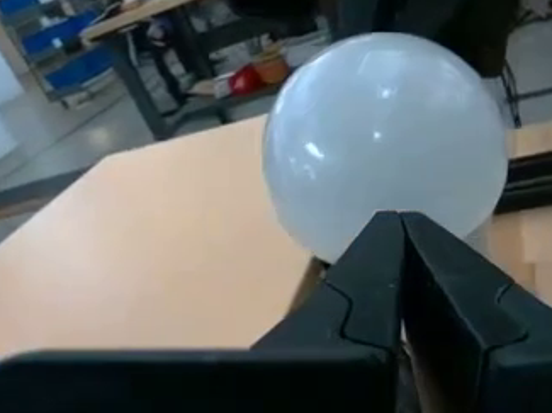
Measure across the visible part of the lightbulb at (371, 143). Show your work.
Actual span ≈ 5.9 cm
Opposite edges: (263, 163), (501, 120)
Apparent span = √((501 - 263)² + (163 - 120)²) = 242 px
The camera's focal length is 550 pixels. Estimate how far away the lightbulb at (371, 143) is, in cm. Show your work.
Depth = focal length × actual span / apparent span = 550 × 5.9 / 242 = 13.4 cm
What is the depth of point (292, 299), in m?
0.547
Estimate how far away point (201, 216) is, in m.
0.793
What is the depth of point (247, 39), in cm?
293.9
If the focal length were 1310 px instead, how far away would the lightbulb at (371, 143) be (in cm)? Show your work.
Depth = focal length × actual span / apparent span = 1310 × 5.9 / 242 = 31.9 cm
